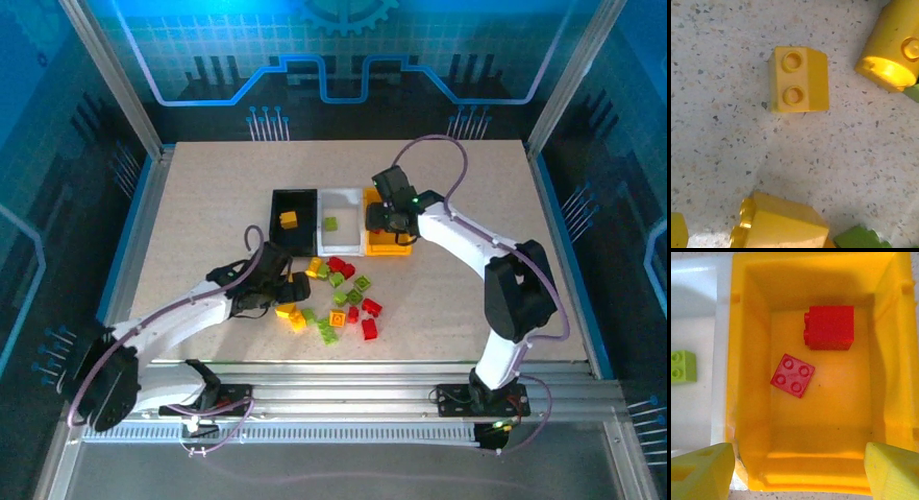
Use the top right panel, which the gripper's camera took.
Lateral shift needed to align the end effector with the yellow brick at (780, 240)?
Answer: 0.6 inches to the left.
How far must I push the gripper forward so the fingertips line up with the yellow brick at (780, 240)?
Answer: Approx. 0.8 inches.
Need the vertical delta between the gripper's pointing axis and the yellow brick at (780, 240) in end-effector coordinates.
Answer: 1.2 inches down.
